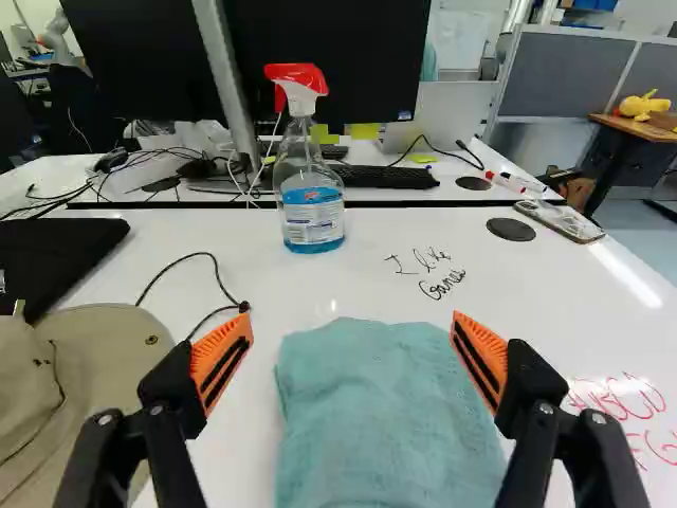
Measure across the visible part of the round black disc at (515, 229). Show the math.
Actual span ≈ 8.9 cm
Edges: (488, 229), (532, 229)
Span in the image = 532 - 488 = 44 px
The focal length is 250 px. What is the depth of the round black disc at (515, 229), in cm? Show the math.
Distance from the camera = focal length × actual span / span in the image = 250 × 8.9 / 44 = 50.6 cm
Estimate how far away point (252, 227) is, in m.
0.484
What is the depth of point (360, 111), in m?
0.551
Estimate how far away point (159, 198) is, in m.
0.552
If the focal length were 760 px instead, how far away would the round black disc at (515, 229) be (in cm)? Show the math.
Distance from the camera = focal length × actual span / span in the image = 760 × 8.9 / 44 = 153.7 cm
